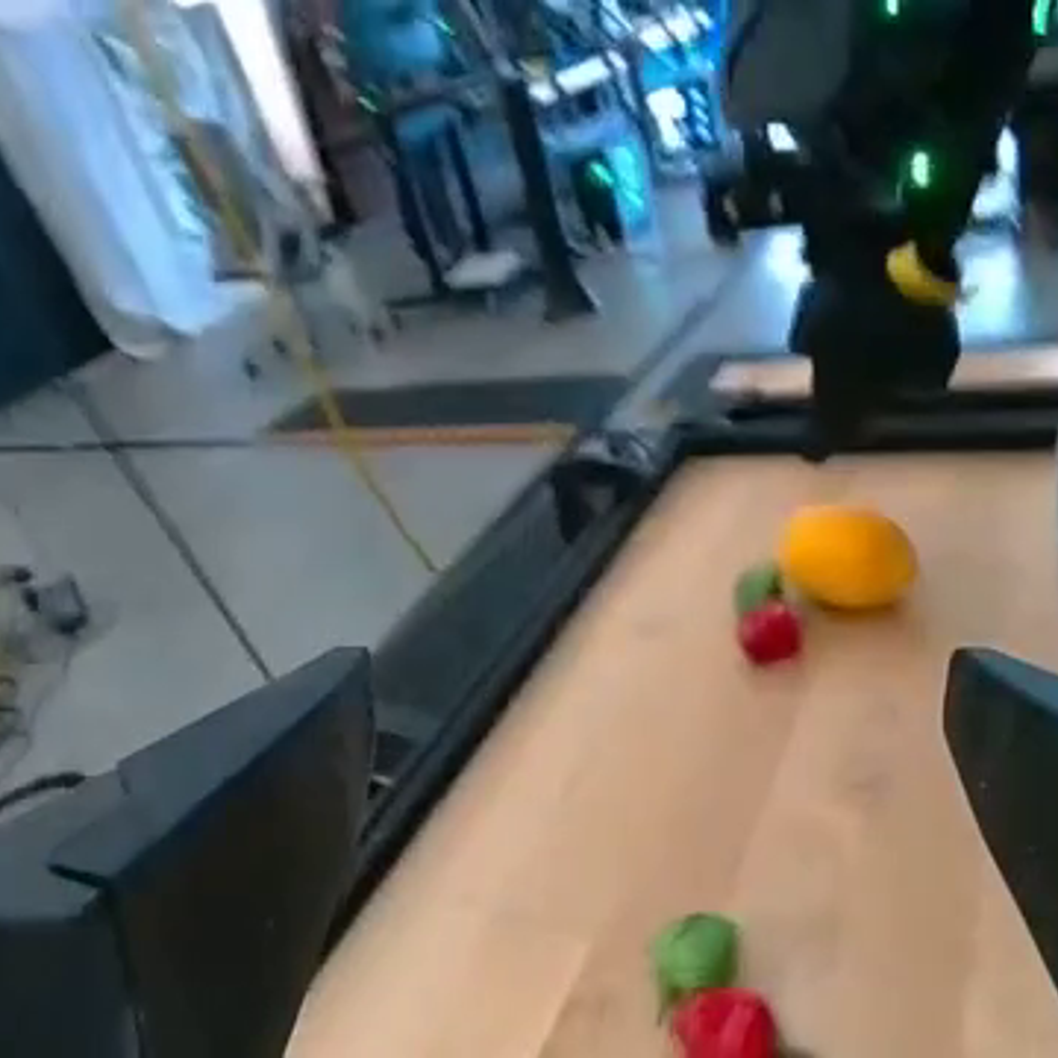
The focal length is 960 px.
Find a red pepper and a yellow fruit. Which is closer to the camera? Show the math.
Red pepper: at (718, 1015), depth ≈ 32.4 cm
Yellow fruit: at (850, 559), depth ≈ 50.3 cm
Compare the depths: 32.4 < 50.3
Closer: red pepper
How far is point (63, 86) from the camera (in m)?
4.698
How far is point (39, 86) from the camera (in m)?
4.650
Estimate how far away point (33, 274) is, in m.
4.855
